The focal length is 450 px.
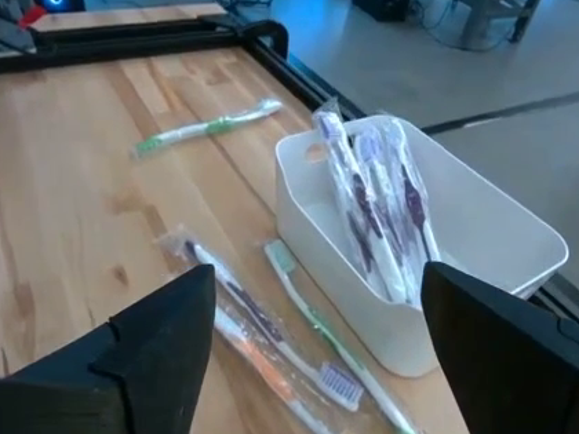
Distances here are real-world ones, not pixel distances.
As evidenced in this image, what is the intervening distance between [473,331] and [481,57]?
11.292ft

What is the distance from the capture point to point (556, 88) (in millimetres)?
2816

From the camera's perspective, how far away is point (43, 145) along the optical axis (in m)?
0.45

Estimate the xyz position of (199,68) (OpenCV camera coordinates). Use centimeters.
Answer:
(-12.4, -20.5, 61.2)

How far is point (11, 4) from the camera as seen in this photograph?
54.3 cm

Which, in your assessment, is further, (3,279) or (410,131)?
(410,131)

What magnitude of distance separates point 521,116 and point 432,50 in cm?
86.1

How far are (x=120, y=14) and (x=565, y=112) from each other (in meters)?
2.71

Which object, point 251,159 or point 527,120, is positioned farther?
point 527,120

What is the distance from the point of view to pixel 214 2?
3131 mm

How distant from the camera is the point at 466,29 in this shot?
3116mm

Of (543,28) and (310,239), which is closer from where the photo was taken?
(310,239)

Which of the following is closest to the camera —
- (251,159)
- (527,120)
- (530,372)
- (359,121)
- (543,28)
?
(530,372)

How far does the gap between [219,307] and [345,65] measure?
2638 mm

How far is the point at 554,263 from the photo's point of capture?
0.30 metres

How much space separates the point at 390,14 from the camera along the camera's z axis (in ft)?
10.98

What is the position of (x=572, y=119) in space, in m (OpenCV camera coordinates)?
(1.628, -0.563, 2.554)

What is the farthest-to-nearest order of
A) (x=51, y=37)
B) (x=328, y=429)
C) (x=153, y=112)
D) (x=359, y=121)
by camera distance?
(x=51, y=37), (x=153, y=112), (x=359, y=121), (x=328, y=429)

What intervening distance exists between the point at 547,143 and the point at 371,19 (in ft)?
5.58

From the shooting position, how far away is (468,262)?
378 mm

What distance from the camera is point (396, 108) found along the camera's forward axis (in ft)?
7.92

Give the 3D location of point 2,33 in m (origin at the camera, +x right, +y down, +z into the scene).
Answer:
(-0.350, -0.223, 0.535)

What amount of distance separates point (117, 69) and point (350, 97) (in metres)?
2.02
